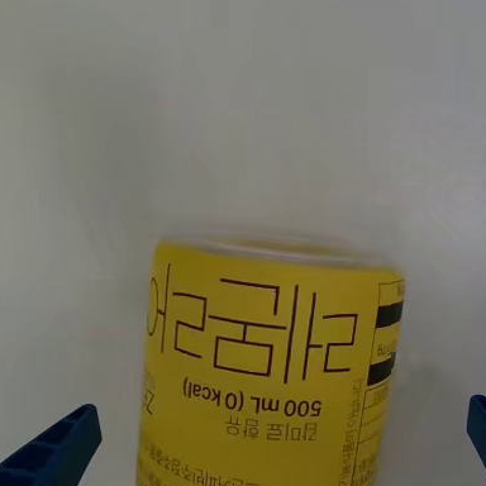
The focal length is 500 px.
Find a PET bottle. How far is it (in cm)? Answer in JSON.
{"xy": [257, 473], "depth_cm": 10.2}
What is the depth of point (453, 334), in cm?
15.4
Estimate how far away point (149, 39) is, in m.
0.154
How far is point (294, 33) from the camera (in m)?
0.150
